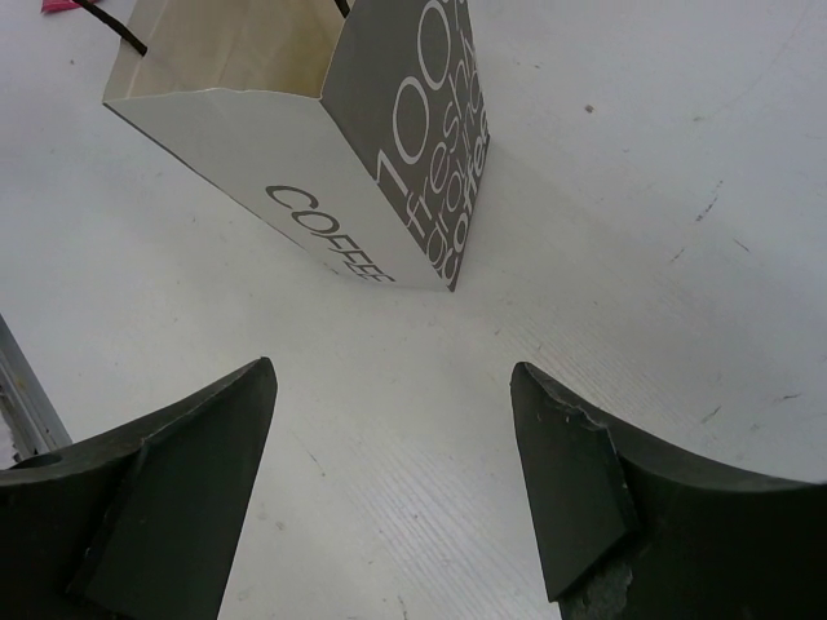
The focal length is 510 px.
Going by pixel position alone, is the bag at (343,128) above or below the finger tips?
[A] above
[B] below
[A] above
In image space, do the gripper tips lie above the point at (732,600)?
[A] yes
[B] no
[A] yes
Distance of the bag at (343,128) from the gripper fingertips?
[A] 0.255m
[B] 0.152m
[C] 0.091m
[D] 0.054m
[C] 0.091m
